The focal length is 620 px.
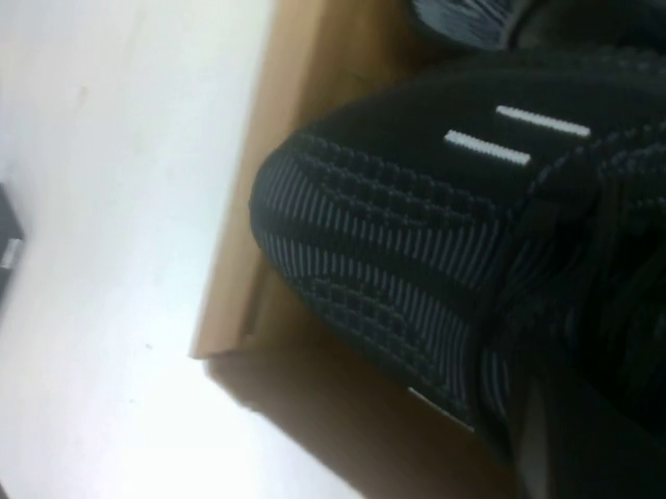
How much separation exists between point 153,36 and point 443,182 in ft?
1.563

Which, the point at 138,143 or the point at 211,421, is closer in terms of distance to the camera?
the point at 211,421

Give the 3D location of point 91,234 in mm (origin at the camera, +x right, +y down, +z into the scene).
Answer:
(-223, -21, 602)

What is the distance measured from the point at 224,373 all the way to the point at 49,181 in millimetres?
510

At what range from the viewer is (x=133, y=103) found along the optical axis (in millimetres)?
562

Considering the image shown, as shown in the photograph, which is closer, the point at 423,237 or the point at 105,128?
the point at 423,237

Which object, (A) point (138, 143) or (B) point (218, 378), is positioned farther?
(A) point (138, 143)

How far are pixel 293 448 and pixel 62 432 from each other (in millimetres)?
328

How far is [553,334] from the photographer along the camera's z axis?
0.107 meters

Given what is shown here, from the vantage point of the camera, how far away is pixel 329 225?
0.156 m

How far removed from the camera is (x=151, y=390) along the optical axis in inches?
20.24

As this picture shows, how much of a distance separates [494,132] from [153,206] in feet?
1.413

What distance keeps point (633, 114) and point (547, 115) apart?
16 millimetres

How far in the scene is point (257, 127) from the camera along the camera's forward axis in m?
0.245

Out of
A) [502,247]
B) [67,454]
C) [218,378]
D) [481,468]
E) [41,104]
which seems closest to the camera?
[502,247]

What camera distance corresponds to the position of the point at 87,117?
0.620 meters

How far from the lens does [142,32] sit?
22.04 inches

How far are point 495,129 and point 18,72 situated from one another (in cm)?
76.0

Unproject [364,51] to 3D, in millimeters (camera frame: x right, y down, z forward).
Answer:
(17, -84, 258)

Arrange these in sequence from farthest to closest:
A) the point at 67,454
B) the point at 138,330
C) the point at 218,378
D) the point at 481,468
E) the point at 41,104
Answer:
the point at 41,104
the point at 67,454
the point at 138,330
the point at 218,378
the point at 481,468

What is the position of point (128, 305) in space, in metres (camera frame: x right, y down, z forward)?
(-0.170, 0.042, 0.548)

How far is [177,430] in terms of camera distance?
0.485 meters

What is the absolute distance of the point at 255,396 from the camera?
0.782ft
